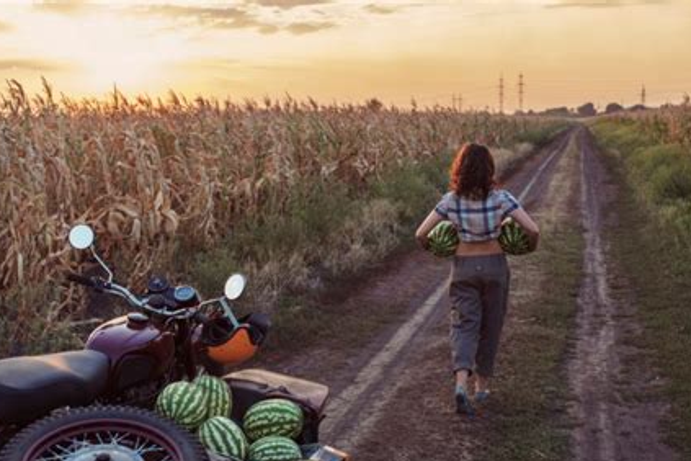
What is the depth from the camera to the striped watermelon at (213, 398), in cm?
486.3
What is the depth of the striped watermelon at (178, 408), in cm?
461.3
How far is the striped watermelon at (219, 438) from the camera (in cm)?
455.1
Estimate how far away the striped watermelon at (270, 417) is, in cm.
502.7
